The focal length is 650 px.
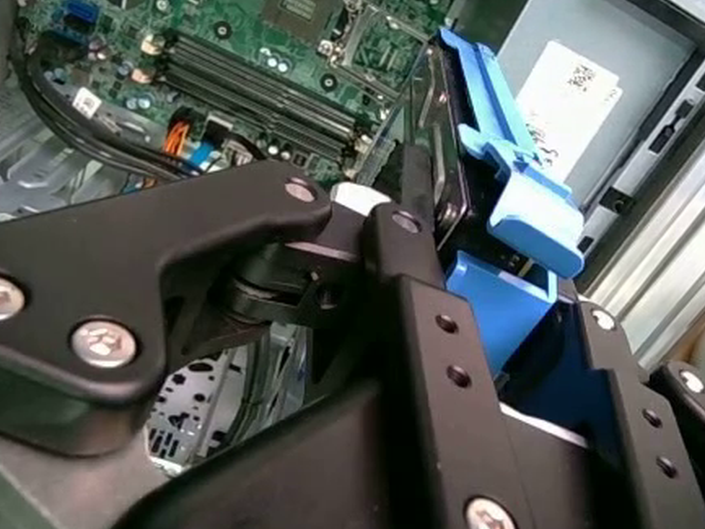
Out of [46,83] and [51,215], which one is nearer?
[51,215]

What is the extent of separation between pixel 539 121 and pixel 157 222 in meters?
0.244

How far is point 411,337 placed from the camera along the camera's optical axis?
8.3 centimetres

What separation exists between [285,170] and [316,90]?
13.47 inches

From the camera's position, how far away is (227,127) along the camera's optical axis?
446 mm

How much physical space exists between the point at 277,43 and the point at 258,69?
0.87 inches

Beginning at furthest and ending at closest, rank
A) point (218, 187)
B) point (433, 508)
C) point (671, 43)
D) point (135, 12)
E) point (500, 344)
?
point (135, 12)
point (671, 43)
point (500, 344)
point (218, 187)
point (433, 508)

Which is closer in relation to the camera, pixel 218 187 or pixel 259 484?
pixel 259 484

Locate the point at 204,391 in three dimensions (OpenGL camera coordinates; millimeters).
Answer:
(-108, -94, -489)

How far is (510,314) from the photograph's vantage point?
0.415 feet

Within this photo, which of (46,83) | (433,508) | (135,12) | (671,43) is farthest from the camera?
(135,12)

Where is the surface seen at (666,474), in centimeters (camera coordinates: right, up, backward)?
(4.3, -2.9, -8.4)

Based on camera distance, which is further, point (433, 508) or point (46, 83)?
point (46, 83)

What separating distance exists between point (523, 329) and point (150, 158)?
0.326 meters

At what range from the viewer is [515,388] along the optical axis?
0.414 ft

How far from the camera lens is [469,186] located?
140 millimetres

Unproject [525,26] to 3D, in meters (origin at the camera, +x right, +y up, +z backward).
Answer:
(0.075, 0.104, -0.274)

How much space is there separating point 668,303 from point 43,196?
1.556 ft

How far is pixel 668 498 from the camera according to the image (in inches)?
3.03

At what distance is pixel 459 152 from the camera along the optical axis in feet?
0.499

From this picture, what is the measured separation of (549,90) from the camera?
0.287 m

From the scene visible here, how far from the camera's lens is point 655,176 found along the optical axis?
293 millimetres

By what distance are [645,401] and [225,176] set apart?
0.074 m
